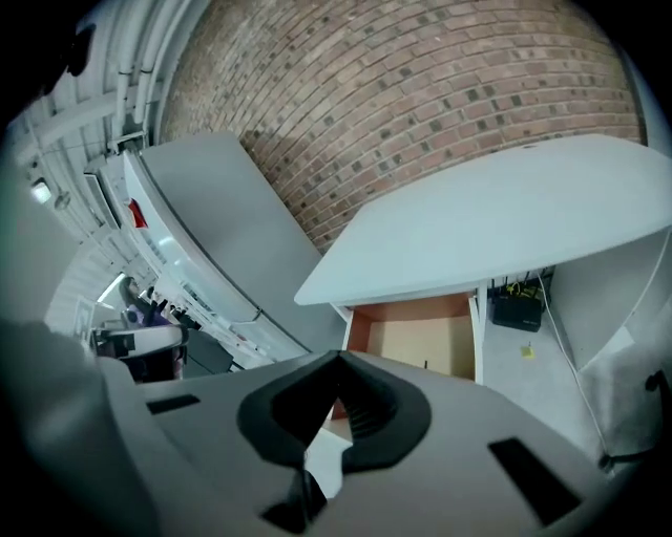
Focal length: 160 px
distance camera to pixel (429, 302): 30 centimeters
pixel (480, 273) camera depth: 14 centimeters
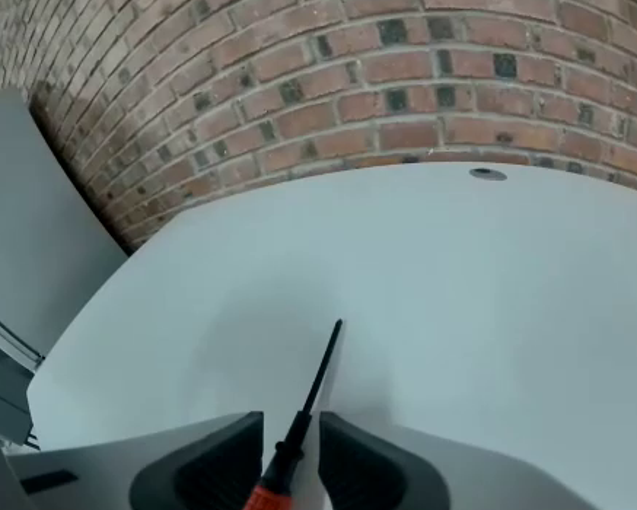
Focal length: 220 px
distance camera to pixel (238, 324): 18 centimeters
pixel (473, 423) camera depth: 8 centimeters
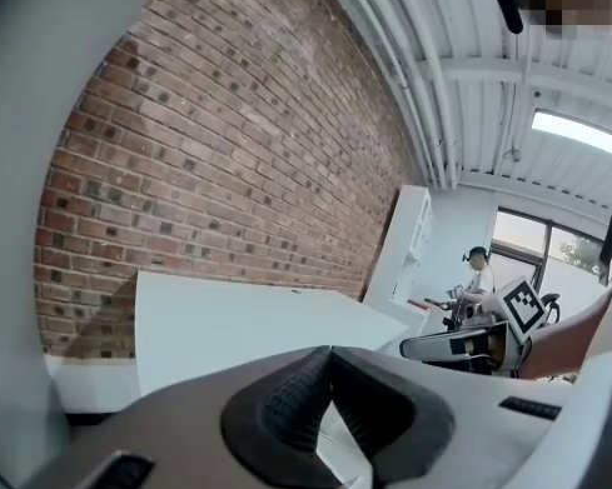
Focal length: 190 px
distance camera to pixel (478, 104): 126 centimeters
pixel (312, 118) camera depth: 93 centimeters
